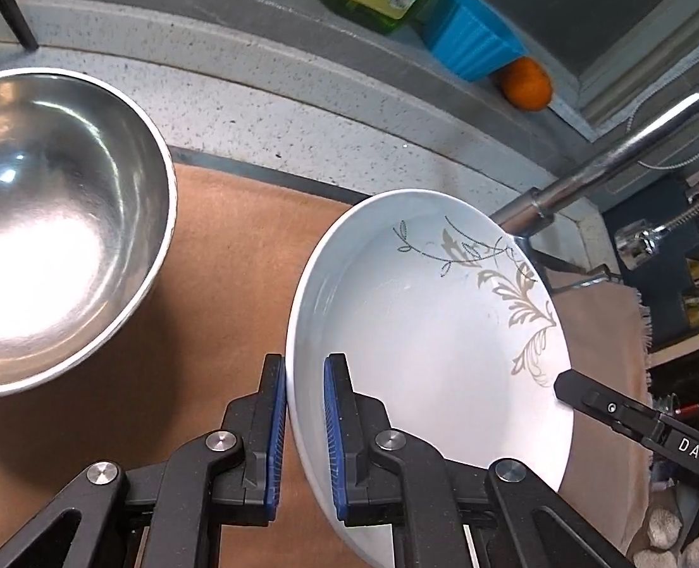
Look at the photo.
### Give a pixel on a tan cloth, and its distance along the optical axis in centimeters.
(211, 236), 20.9 cm

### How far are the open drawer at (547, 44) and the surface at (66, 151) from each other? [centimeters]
not found

### Checking: how far is the surface at (141, 74) from my camera right now? [centimeters]
about 25.9 cm

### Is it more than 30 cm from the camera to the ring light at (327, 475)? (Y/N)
ring light not found

